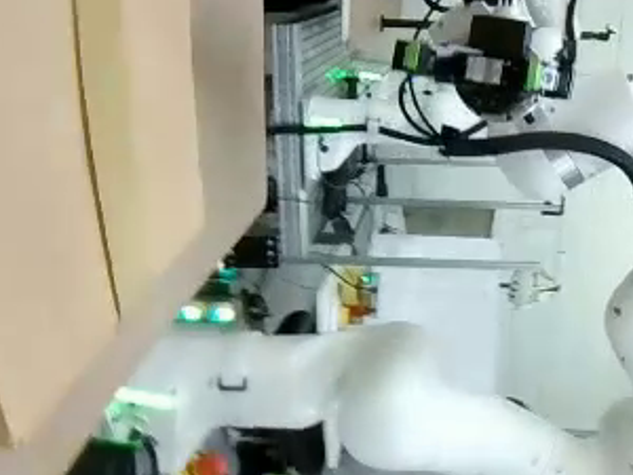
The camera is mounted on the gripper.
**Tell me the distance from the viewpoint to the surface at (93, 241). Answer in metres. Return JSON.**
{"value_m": 0.356}

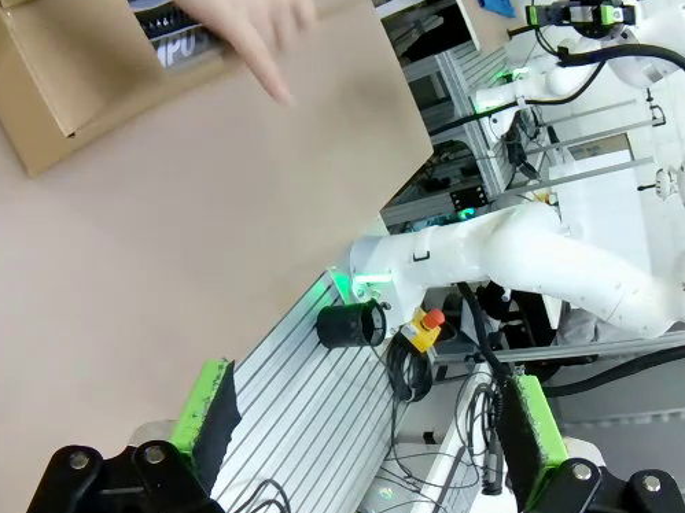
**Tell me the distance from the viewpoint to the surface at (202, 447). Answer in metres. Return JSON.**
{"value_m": 0.107}

